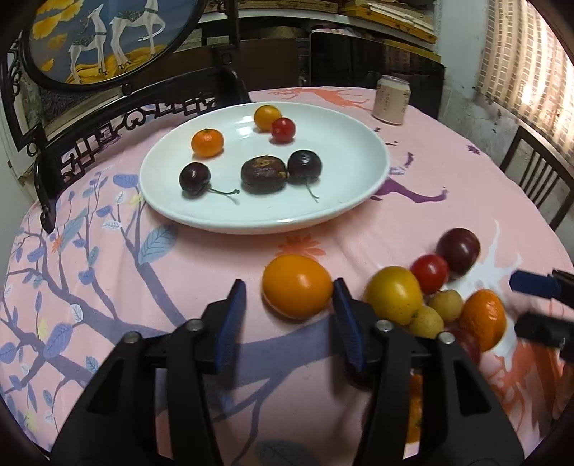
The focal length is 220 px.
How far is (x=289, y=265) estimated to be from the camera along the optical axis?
0.12 meters

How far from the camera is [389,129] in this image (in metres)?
0.32

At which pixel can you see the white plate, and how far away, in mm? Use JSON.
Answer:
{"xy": [344, 208], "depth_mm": 137}

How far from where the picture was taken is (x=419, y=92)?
1236 mm

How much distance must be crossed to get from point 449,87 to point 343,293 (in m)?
1.66

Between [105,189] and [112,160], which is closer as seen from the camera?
[105,189]

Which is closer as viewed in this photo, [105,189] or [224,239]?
[224,239]

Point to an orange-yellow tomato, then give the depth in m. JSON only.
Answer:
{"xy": [296, 286], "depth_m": 0.108}

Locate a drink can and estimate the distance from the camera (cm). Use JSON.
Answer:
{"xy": [390, 104], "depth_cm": 32.2}

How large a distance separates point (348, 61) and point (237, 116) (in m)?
2.35

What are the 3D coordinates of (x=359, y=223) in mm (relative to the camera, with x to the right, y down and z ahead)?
(61, -3, 178)

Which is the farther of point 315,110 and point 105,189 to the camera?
point 315,110

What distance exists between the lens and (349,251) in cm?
15.8

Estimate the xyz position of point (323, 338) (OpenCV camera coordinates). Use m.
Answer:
(0.021, 0.065, 0.116)

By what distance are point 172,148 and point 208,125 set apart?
69mm

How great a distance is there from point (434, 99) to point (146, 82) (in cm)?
170.7

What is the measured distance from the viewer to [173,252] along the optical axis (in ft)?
0.50

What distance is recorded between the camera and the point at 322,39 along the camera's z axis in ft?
6.40

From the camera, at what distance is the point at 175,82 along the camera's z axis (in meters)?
0.26

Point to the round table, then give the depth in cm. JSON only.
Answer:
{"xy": [448, 172], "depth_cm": 24.4}

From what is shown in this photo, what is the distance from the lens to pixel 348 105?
402 mm
